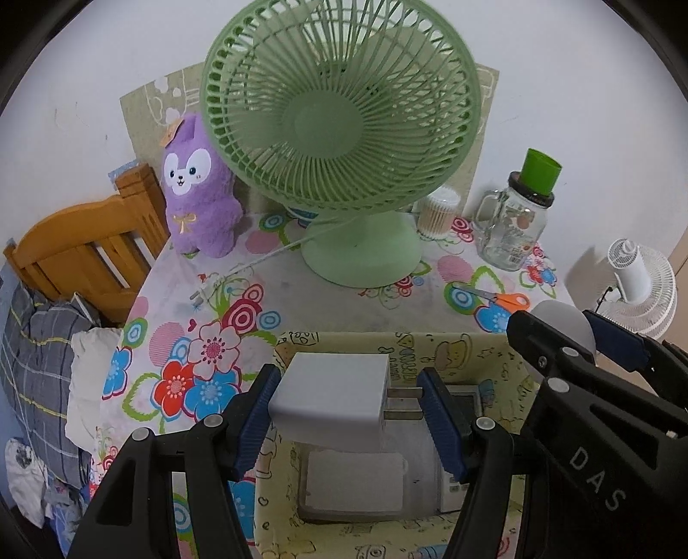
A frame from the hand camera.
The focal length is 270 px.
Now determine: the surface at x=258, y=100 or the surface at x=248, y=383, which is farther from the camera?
the surface at x=248, y=383
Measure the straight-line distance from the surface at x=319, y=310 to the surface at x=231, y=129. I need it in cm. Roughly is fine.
22 cm
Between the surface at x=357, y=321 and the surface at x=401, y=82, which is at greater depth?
the surface at x=357, y=321
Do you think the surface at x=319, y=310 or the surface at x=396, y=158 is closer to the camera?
the surface at x=396, y=158
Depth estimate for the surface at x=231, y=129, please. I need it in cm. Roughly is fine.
16 cm
